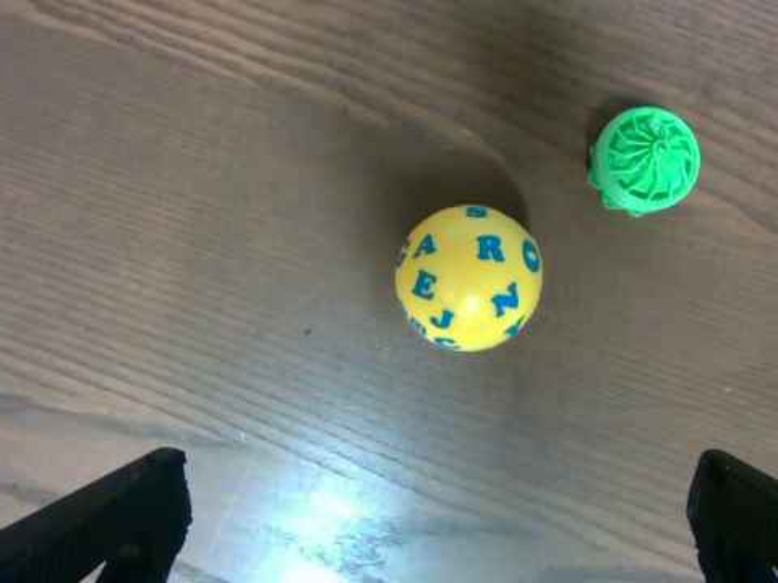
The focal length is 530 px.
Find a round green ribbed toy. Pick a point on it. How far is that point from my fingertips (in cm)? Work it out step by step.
Where the fingertips would meet: pixel (426, 478), depth ≈ 9.5 cm
Round green ribbed toy: pixel (645, 154), depth ≈ 25.5 cm
Forward = object depth - fingertip depth = 25.5 - 9.5 = 16.0 cm
Right of the fingertips ≈ 10.5 cm
Down from the fingertips ≈ -10.1 cm
Total distance = sqrt(forward^2 + right^2 + down^2) = sqrt(16.0^2 + 10.5^2 + (-10.1)^2) = 21.6 cm
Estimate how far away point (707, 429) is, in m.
0.276
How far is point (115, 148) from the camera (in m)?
0.275
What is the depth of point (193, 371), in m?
0.269
